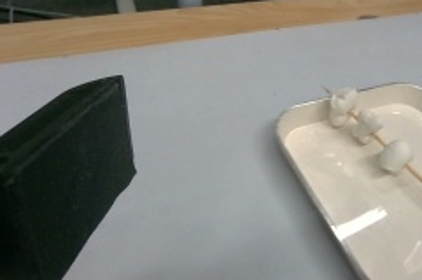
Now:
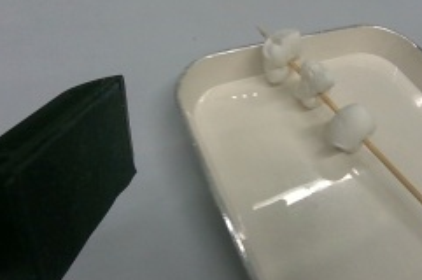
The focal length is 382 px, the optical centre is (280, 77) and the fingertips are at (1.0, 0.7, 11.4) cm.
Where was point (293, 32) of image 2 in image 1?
[351, 89]
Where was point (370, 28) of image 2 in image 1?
[403, 85]
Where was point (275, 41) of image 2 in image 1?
[340, 96]
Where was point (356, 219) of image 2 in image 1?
[403, 219]
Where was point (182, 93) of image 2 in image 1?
[279, 133]
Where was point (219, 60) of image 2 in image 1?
[300, 110]
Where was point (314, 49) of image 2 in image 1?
[365, 101]
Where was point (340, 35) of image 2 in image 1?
[382, 91]
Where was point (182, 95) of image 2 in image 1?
[279, 134]
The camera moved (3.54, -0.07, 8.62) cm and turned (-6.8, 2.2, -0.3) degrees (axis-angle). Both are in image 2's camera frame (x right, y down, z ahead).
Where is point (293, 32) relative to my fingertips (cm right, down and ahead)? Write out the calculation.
Match in image 1: (351, 89)
Lens distortion: small
Corrected for the turn = (351, 89) rotated by (6.8, -2.2, 0.3) degrees = (336, 44)
Disparity in x = 336 - 293 = 43 px
Pixels from centre = 336 - 280 = 56 px
Depth = (focal length · move right - pixels from centre · move ahead) / disparity = (382 · 3.54 - 56 · 8.62) / 43 = (1352.28 - 482.72) / 43 = 869.56 / 43 = 20.2 cm
Right of the camera = (x - centre x) · depth / focal length = (293 - 280) · 20.2 / 382 = 0.7 cm
Down from the camera = (y - centre y) · depth / focal length = (32 - 77) · 20.2 / 382 = -2.4 cm
Offset = (right, down, depth) - fingertips = (0.7, -2.4, 20.2) - (1.0, 0.7, 11.4) = (-0.3, -3.1, 8.8) cm
Between the fingers? no
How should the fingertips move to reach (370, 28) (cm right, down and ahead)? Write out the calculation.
Match in image 1: (403, 85)
Lens distortion: small
Corrected for the turn = (403, 85) rotated by (6.8, -2.2, 0.3) degrees = (388, 40)
Disparity in x = 388 - 370 = 18 px
Pixels from centre = 388 - 280 = 108 px
Depth = (focal length · move right - pixels from centre · move ahead) / disparity = (382 · 3.54 - 108 · 8.62) / 18 = (1352.28 - 930.96) / 18 = 421.32 / 18 = 23.4 cm
Right of the camera = (x - centre x) · depth / focal length = (370 - 280) · 23.4 / 382 = 5.5 cm
Down from the camera = (y - centre y) · depth / focal length = (28 - 77) · 23.4 / 382 = -3.0 cm
Offset = (right, down, depth) - fingertips = (5.5, -3.0, 23.4) - (1.0, 0.7, 11.4) = (4.5, -3.7, 12.0) cm
Between the fingers? no
